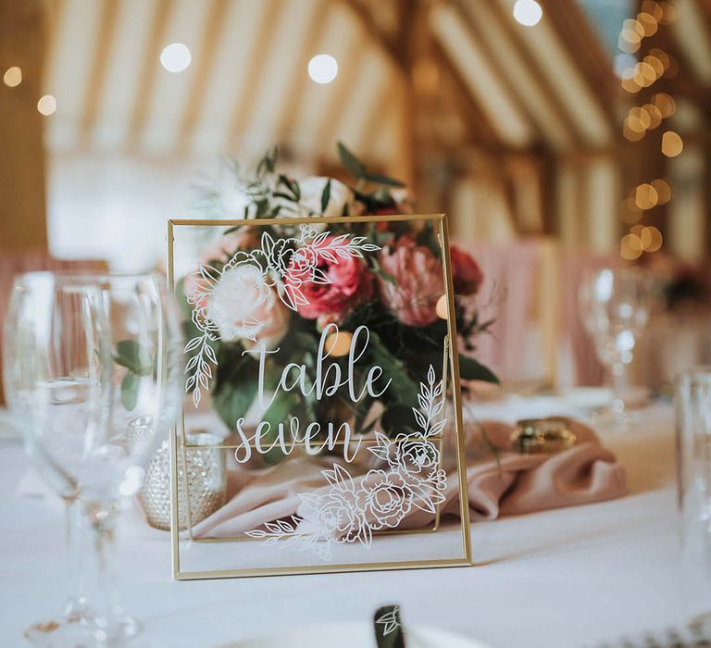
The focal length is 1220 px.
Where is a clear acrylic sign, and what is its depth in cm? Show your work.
Pixel: (317, 398)
Endpoints: (314, 218), (322, 570)
Size in the image = sqrt((322 - 314)**2 + (570 - 218)**2) = 352 px
Actual size ~ 22.2 cm
Depth = focal length * actual size / size in the image = 1220 * 22.2 / 352 = 76.9 cm
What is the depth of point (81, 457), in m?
0.62
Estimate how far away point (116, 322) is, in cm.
62.1
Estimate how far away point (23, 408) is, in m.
0.61
